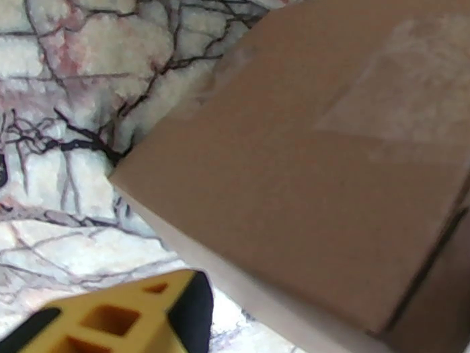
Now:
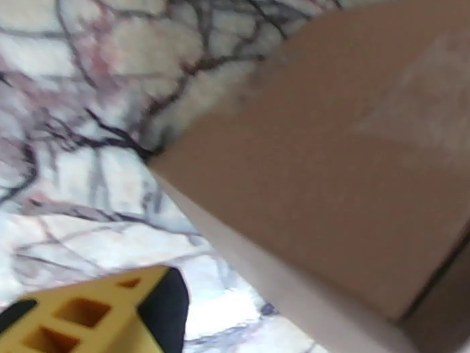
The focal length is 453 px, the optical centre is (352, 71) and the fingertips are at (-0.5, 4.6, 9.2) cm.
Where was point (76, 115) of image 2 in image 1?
[45, 116]
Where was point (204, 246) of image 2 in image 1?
[174, 253]
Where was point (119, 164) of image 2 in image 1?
[89, 167]
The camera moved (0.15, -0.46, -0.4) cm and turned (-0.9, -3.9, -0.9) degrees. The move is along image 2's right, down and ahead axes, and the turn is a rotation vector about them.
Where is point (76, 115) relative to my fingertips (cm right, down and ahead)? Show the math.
Match in image 1: (45, 116)
Lens distortion: too large to triangulate
Depth ≈ 17.2 cm
Right of the camera ≈ -12.4 cm
Down from the camera ≈ 2.0 cm
From the fingertips = (right, down, depth) - fingertips = (-12.4, 2.0, 17.2) - (-0.5, 4.6, 9.2) = (-11.9, -2.6, 8.0) cm
Between the fingers? no
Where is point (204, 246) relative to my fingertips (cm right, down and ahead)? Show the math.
Match in image 1: (174, 253)
Lens distortion: too large to triangulate
Depth ≈ 21.1 cm
Right of the camera ≈ -7.6 cm
Down from the camera ≈ 9.0 cm
From the fingertips = (right, down, depth) - fingertips = (-7.6, 9.0, 21.1) - (-0.5, 4.6, 9.2) = (-7.1, 4.4, 11.9) cm
Between the fingers? no
